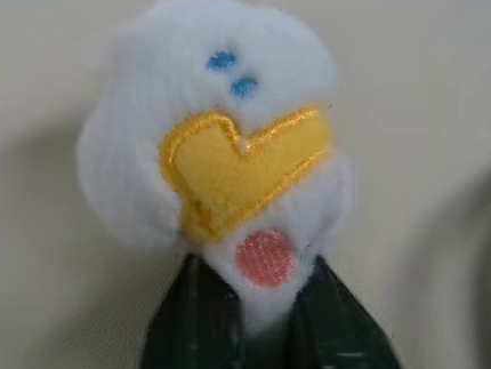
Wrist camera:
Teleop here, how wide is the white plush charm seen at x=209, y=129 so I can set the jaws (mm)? 52 mm
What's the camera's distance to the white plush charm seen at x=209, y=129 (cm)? 7.4 cm
